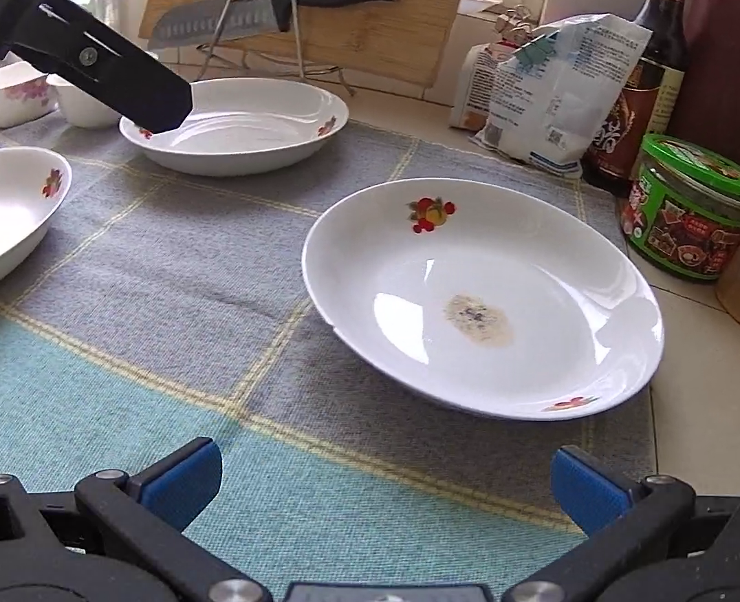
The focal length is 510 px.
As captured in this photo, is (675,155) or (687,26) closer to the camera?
(675,155)

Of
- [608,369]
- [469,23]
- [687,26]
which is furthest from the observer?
[469,23]

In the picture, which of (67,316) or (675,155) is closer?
(67,316)

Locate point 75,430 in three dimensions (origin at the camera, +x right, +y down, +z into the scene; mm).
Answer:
(-125, 53, 186)

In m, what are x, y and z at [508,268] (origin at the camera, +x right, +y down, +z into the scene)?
(0.082, -0.020, 0.296)

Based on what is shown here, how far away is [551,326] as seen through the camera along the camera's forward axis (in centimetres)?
26.1

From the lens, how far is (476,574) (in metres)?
0.159

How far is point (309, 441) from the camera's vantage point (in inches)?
7.78

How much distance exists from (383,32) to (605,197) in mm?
242

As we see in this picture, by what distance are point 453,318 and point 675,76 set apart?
0.292 meters

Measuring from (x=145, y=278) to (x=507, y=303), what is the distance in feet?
0.651

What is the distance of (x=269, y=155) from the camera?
0.324 meters

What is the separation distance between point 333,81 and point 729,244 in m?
0.439

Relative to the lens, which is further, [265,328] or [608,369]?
[265,328]

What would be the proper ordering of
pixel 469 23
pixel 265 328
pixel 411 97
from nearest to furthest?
pixel 265 328
pixel 469 23
pixel 411 97

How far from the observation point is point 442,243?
307mm

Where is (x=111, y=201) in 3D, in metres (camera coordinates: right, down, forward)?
(-0.181, -0.071, 0.321)

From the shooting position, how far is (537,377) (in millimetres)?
232

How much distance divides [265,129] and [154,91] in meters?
0.295

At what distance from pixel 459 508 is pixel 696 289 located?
259mm

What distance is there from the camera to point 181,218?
311mm

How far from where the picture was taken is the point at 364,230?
28.6cm

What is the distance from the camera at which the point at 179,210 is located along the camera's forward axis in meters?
0.318
